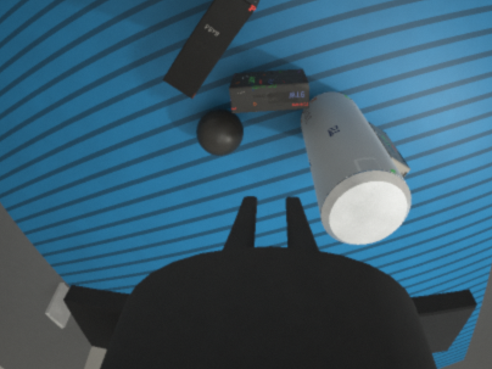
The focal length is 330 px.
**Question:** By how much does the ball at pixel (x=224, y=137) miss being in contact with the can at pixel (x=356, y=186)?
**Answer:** 49mm

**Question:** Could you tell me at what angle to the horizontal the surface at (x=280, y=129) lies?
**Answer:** 0°

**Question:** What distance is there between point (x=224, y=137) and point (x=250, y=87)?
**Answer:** 47mm

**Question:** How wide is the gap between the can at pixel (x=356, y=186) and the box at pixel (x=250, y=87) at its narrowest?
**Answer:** 9mm

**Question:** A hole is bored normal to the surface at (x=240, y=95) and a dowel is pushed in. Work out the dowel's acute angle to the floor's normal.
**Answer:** 0°

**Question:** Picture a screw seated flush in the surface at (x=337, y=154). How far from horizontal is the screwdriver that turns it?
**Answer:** 0°

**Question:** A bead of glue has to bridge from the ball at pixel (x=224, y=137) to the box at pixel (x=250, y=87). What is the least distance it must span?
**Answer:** 9mm

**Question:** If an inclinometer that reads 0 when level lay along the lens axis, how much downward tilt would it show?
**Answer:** 55°

